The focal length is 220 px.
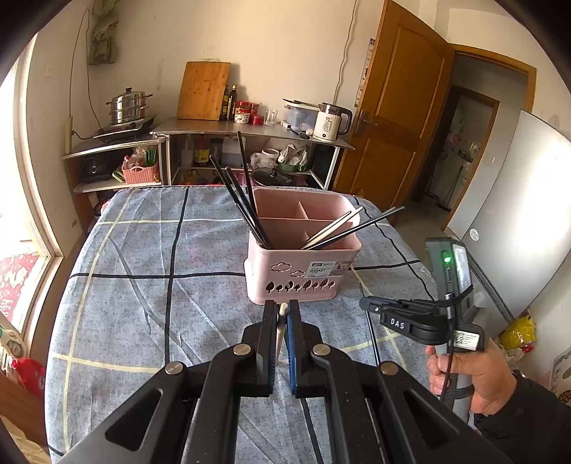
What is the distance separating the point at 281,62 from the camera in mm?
1119

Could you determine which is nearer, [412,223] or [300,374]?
[300,374]

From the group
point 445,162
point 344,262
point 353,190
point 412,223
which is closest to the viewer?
point 344,262

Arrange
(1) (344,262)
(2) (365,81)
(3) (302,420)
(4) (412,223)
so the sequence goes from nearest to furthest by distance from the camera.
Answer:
1. (3) (302,420)
2. (1) (344,262)
3. (2) (365,81)
4. (4) (412,223)

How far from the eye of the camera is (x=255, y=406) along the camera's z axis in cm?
20.9

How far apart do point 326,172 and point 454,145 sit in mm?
2899

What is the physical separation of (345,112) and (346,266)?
1170 mm

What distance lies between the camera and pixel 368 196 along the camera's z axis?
5.498 feet

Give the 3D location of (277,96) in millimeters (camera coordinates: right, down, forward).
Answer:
(-44, -1106, 1298)

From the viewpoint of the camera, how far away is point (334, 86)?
1.311 m

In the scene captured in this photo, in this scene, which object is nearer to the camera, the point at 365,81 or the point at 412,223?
the point at 365,81

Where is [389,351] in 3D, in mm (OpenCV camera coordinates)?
(167, 159, 289)

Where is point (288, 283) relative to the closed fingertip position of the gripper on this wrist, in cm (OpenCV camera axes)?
(0.8, 1.5, 18.8)

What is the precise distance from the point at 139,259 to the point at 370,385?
1.277ft

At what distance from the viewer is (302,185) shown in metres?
1.558

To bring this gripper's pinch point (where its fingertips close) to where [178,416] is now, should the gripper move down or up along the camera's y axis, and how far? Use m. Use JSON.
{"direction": "down", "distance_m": 0.019}

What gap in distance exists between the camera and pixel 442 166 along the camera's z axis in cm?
262.8

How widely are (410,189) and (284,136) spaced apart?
1303 mm

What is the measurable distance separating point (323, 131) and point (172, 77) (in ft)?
3.664

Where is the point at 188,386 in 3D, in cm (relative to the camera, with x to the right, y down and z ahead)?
(-3.4, 4.9, 6.3)

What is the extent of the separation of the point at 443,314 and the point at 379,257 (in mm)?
310

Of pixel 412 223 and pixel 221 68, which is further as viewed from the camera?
pixel 412 223

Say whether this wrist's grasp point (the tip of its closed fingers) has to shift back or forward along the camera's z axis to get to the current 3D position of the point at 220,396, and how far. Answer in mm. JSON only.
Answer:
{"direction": "back", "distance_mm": 76}

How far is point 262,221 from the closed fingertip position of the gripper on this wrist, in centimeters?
16.6

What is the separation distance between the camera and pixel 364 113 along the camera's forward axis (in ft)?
3.850

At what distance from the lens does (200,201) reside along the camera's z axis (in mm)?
492

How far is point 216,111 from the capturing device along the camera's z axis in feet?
3.980
